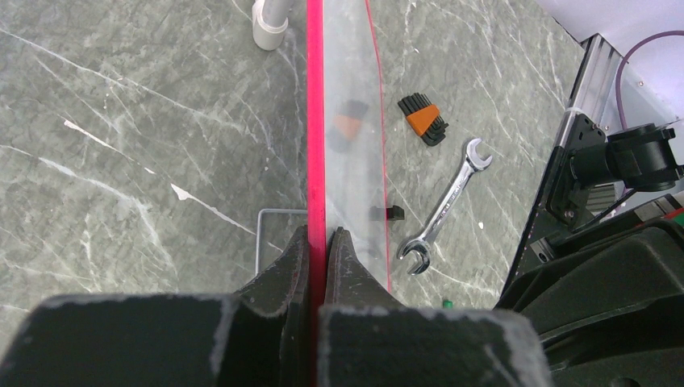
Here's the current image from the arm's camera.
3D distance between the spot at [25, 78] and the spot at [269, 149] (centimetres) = 23.3
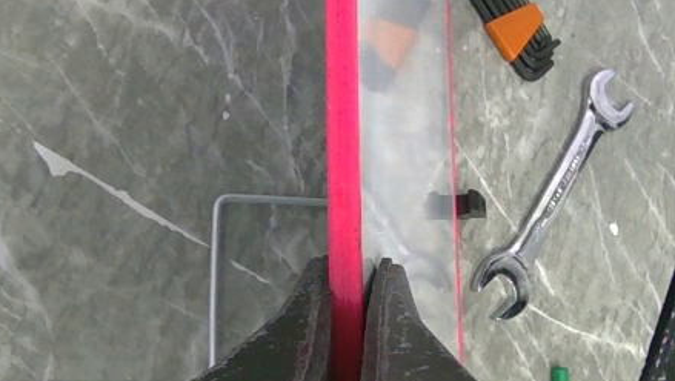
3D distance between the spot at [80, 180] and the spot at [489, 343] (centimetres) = 27.0
